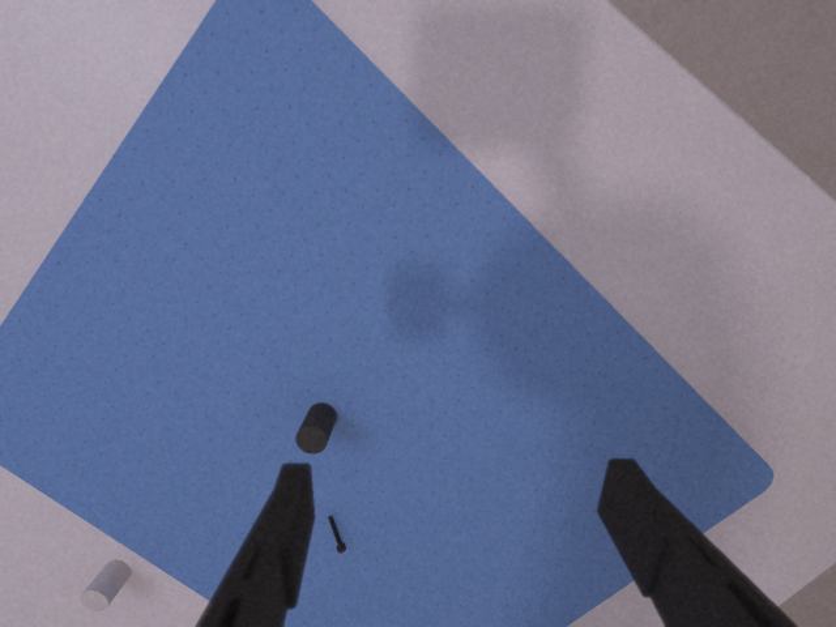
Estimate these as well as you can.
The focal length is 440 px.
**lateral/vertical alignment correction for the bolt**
Left by 5.2 centimetres; down by 16.1 centimetres.

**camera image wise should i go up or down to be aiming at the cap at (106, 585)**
Down.

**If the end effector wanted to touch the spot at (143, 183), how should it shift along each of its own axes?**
Left by 13.7 centimetres; up by 5.4 centimetres; forward by 15.3 centimetres.

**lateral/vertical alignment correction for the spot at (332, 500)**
Left by 5.6 centimetres; down by 13.3 centimetres.

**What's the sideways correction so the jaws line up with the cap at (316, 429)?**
Left by 5.6 centimetres.

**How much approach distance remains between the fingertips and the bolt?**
12.7 centimetres.

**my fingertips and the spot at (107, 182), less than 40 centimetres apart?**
Yep.

